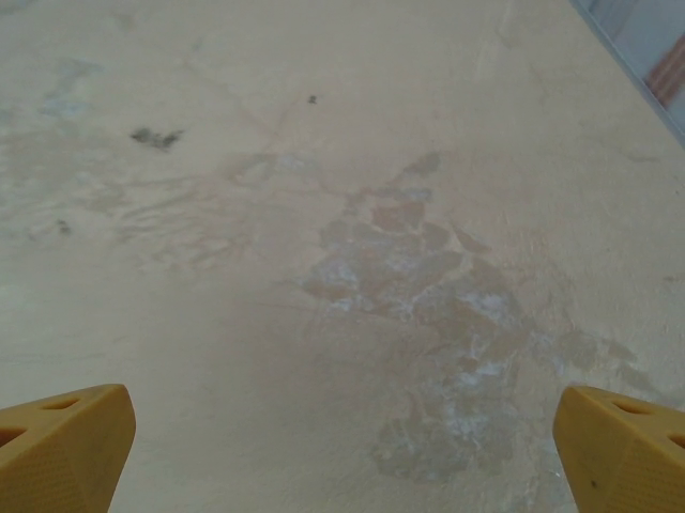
Question: I'm trying to figure out if point (462,164) or point (263,75) is closer to the camera. Which?
Answer: point (462,164)

Question: Looking at this photo, what's the depth of point (580,37)? A rough figure will do. Write numbers in words.
Answer: thirty-one centimetres

Question: Can you estimate how far point (657,221) is from point (207,305)? A rough figure will do. Write numbers in words.
Answer: twenty-four centimetres

Question: camera to point (16,144) distance pls
A rough figure will do. Write numbers in words.
Answer: twenty-five centimetres

Question: Along the viewing direction, how far away is point (657,221)? A rough figure will do. Write numbers in words.
Answer: twenty-three centimetres

Question: depth from camera for point (207,305)
A rough figure will do. Write numbers in words.
Answer: twenty centimetres

